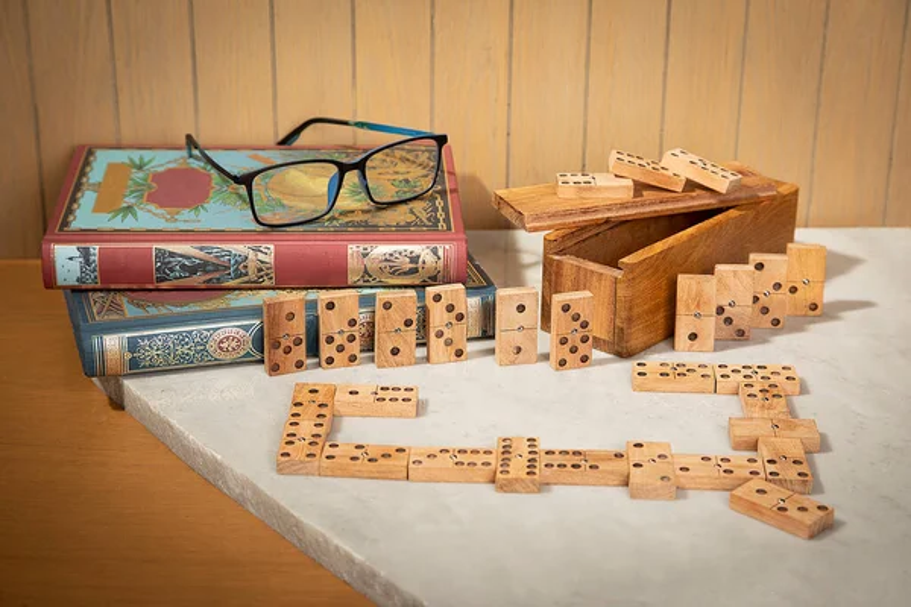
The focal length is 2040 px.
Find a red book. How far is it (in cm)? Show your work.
Pixel: (225, 234)
Endpoints: (52, 219), (465, 240)
Size in the image = √((465 − 52)² + (240 − 219)²) = 414 px
Actual size ≈ 24.1 cm
Distance = focal length × actual size ÷ size in the image = 2040 × 24.1 ÷ 414 = 118.8 cm
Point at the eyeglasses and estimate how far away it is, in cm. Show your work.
Pixel: (327, 176)
Endpoints: (187, 155), (439, 161)
Size in the image = √((439 − 187)² + (161 − 155)²) = 252 px
Actual size ≈ 15.8 cm
Distance = focal length × actual size ÷ size in the image = 2040 × 15.8 ÷ 252 = 127.9 cm
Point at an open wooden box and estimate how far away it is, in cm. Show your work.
Pixel: (659, 258)
Endpoints: (541, 307), (796, 207)
Size in the image = √((796 − 541)² + (307 − 207)²) = 274 px
Actual size ≈ 16.1 cm
Distance = focal length × actual size ÷ size in the image = 2040 × 16.1 ÷ 274 = 119.9 cm
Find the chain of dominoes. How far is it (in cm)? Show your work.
Pixel: (600, 468)
Endpoints: (281, 436), (814, 449)
Size in the image = √((814 − 281)² + (449 − 436)²) = 533 px
Actual size ≈ 27.0 cm
Distance = focal length × actual size ÷ size in the image = 2040 × 27.0 ÷ 533 = 103.3 cm
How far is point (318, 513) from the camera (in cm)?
99.8
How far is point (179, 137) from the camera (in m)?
1.349
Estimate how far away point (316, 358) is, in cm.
116.6
